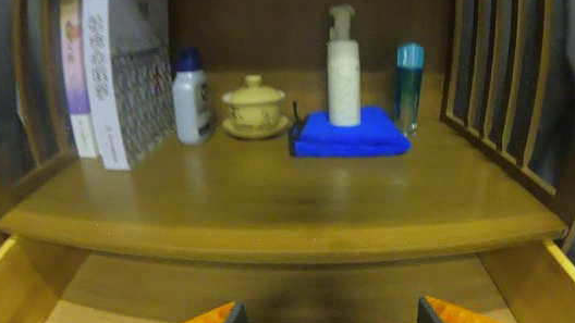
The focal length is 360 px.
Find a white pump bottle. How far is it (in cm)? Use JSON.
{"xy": [342, 69], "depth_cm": 44.3}
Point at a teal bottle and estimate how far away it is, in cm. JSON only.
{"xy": [411, 84], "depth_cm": 44.1}
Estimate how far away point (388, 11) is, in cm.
48.5
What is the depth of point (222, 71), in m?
0.510
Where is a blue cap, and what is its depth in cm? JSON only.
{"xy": [190, 60], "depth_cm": 39.0}
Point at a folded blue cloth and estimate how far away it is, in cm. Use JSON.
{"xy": [350, 137], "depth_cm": 40.2}
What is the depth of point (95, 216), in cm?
26.3
